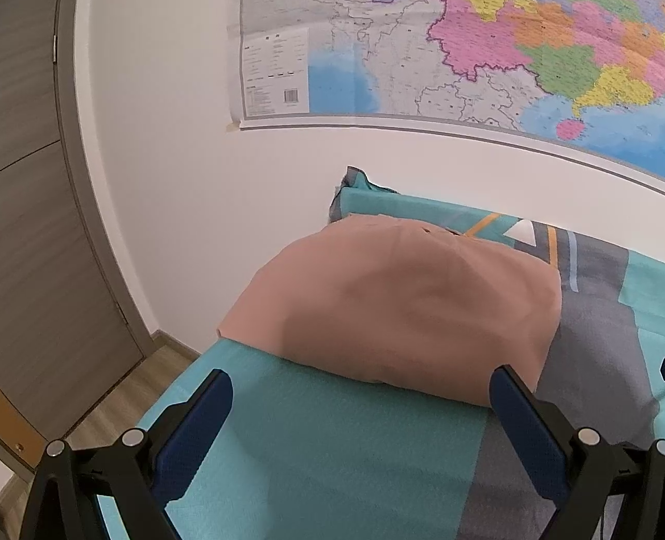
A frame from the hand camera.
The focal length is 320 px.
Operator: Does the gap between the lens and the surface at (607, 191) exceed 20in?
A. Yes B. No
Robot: B
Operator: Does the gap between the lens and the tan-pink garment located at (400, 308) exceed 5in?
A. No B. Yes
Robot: B
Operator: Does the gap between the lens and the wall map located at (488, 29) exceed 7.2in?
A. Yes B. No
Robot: A
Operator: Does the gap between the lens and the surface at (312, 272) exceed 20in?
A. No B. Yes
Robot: A
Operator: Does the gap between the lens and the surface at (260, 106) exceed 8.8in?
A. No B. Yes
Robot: B
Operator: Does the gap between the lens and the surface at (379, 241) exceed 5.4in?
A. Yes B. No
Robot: A
